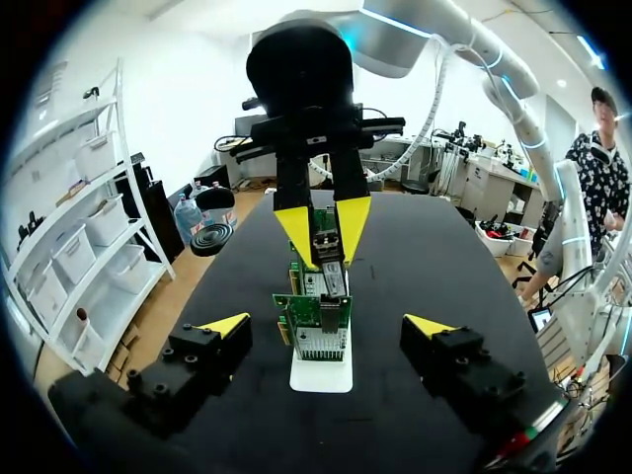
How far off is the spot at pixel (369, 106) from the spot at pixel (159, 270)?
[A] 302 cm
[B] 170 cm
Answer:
A
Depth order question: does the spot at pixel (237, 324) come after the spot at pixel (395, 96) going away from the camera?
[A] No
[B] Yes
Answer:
A
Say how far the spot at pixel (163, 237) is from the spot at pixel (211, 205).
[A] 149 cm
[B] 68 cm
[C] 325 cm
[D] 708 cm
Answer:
B
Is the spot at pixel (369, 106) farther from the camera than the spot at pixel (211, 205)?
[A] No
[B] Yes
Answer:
B
